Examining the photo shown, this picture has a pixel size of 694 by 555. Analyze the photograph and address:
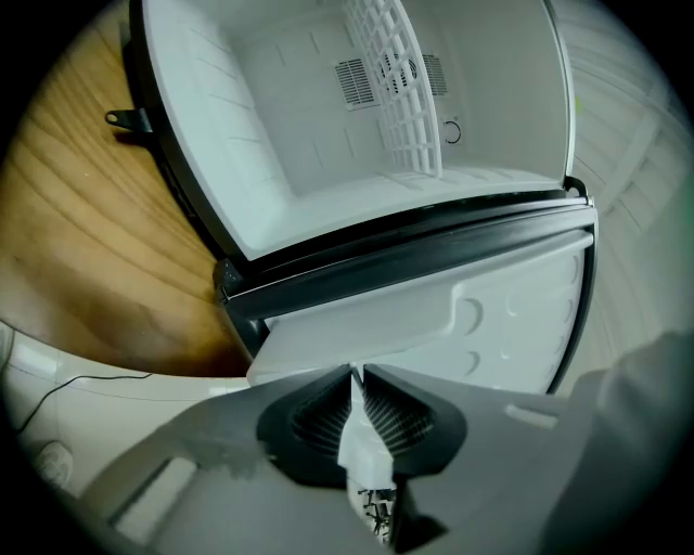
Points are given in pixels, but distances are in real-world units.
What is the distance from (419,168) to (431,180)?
0.139 ft

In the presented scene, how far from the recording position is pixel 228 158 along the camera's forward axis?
12.5 cm

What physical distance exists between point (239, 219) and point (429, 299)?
0.590 feet

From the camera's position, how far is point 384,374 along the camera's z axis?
0.089 metres

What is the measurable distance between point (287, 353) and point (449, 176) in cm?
23.3

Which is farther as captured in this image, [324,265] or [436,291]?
[324,265]

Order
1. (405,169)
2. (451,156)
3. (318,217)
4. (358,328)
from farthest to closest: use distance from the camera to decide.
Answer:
(451,156), (405,169), (318,217), (358,328)

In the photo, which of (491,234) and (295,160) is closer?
(491,234)

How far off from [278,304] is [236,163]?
169mm

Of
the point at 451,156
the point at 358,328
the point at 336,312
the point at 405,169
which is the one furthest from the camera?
the point at 451,156

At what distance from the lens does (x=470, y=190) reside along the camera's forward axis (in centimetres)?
12.5

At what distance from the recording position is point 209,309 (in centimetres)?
13.3

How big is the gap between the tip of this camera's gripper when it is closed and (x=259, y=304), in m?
0.093

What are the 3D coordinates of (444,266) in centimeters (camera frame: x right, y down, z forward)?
(6.4, -1.1, 10.6)

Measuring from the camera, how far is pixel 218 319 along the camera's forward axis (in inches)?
5.50

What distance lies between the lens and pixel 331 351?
0.086 m

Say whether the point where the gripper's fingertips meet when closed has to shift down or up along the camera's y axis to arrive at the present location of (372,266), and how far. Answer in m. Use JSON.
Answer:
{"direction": "up", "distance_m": 0.064}

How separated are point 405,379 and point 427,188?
0.164 metres

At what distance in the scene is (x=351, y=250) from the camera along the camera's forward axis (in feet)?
0.380

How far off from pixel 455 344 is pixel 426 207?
0.130 m

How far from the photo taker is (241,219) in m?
0.140

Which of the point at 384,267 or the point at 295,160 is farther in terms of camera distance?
the point at 295,160

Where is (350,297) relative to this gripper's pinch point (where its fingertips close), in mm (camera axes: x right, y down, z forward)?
(-10, -42, 10)

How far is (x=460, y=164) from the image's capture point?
19.1 cm

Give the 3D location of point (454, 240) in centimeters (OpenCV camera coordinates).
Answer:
(7.0, -2.9, 10.0)

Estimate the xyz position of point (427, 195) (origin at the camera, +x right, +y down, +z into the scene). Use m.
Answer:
(0.067, -0.077, 0.130)

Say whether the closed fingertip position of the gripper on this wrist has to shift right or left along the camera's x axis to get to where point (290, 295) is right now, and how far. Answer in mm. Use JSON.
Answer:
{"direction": "left", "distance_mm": 56}
